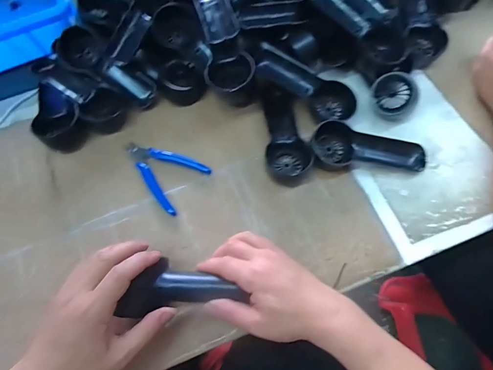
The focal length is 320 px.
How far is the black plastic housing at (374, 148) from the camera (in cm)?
42.3
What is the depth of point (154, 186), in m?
0.425
